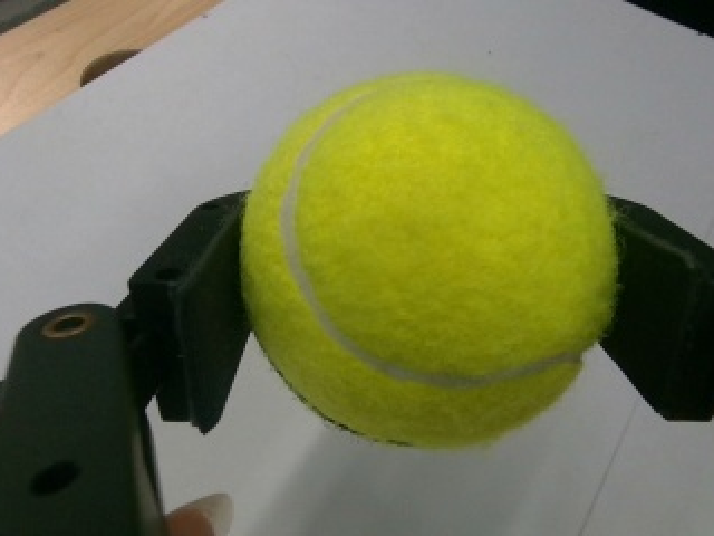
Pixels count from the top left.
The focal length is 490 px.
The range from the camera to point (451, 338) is 3.0 in.
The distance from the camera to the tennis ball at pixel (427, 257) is 3.0 in.
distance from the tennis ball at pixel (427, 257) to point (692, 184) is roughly 9.2 in
